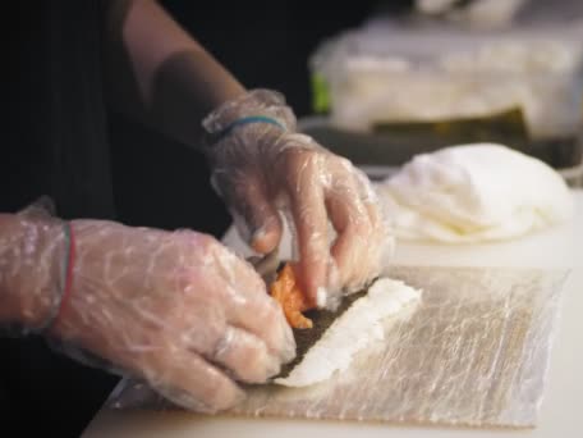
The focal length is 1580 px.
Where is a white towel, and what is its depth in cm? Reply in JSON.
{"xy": [474, 195], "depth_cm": 111.2}
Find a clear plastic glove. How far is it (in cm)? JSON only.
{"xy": [298, 195], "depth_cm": 101.5}
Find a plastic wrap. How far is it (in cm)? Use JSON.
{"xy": [432, 359], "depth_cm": 94.9}
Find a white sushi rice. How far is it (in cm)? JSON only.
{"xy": [352, 332], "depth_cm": 97.3}
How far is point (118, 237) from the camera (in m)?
0.875
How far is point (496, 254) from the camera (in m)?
1.117
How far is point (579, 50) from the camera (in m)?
1.462
